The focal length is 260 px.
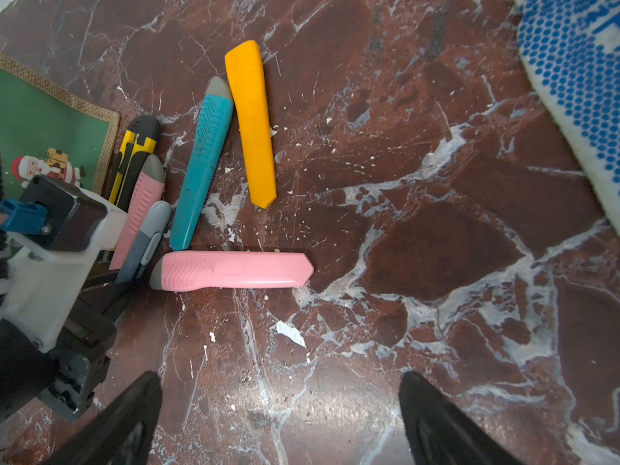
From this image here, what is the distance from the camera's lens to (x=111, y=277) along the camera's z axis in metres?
0.224

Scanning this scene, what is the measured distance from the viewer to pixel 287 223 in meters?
0.216

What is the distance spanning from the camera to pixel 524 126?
179 mm

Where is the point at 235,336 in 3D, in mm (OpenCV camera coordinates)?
(-65, 83, 217)

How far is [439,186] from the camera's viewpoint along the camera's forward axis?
18.8 centimetres

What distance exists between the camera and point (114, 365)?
25.2 cm

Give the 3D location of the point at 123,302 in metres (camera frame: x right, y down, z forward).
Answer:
(-0.178, 0.062, 0.228)

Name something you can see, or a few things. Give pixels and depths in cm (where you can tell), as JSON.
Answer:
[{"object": "marble table", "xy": [438, 241], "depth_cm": 18.4}, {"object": "dotted glove", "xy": [598, 101]}]

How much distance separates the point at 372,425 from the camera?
18.2 cm

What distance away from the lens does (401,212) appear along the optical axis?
19.3cm

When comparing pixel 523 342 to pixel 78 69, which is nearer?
pixel 523 342

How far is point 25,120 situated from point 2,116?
0.017 m

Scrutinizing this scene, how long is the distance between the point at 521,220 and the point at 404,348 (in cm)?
10.1

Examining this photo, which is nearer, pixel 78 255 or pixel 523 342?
pixel 78 255

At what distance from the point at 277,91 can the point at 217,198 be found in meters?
0.105

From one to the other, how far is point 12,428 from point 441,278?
52.4cm

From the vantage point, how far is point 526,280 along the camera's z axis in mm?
170

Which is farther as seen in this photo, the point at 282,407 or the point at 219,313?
the point at 219,313
